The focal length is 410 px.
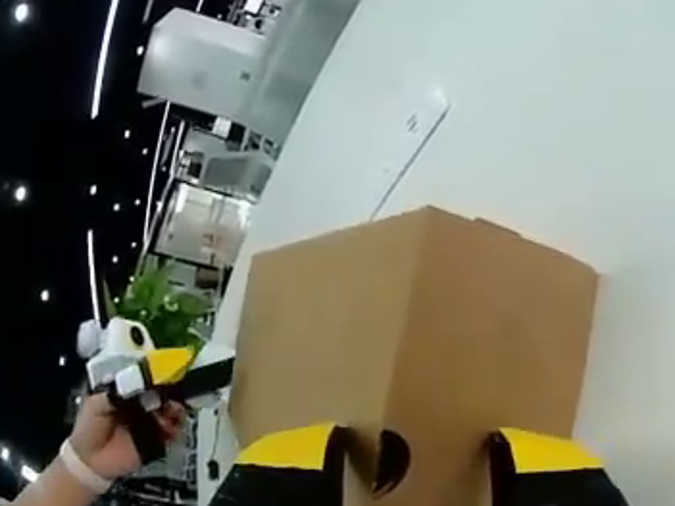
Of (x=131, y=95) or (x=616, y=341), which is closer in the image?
(x=616, y=341)

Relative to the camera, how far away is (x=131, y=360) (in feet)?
1.094

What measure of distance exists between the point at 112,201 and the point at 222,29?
9.086 ft

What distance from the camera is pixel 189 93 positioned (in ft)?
15.134

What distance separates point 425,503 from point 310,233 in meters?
0.479

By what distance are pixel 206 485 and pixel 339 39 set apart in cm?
130.5

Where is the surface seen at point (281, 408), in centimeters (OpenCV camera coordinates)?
(-2.8, 7.3, 18.0)

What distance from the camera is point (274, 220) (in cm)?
83.3

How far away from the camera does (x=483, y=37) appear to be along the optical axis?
27.4 cm

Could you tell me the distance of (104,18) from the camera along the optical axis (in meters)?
3.560

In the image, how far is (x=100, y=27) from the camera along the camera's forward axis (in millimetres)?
3602

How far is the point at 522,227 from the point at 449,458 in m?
0.139

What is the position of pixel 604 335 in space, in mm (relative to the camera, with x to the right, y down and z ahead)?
(107, 35, 136)

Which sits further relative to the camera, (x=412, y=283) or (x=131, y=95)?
(x=131, y=95)

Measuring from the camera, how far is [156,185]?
17.859ft

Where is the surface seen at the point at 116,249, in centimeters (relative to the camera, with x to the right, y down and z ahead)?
(-329.1, -5.0, 535.5)

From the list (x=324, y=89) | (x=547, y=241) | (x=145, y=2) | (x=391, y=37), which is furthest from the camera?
(x=145, y=2)

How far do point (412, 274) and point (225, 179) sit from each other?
2.595 m

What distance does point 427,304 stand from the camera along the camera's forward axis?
4.09 inches

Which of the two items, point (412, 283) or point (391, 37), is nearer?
point (412, 283)

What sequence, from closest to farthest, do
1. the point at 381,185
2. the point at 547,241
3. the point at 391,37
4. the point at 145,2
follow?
the point at 547,241, the point at 381,185, the point at 391,37, the point at 145,2

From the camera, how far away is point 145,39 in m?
4.483

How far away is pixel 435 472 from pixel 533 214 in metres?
0.145
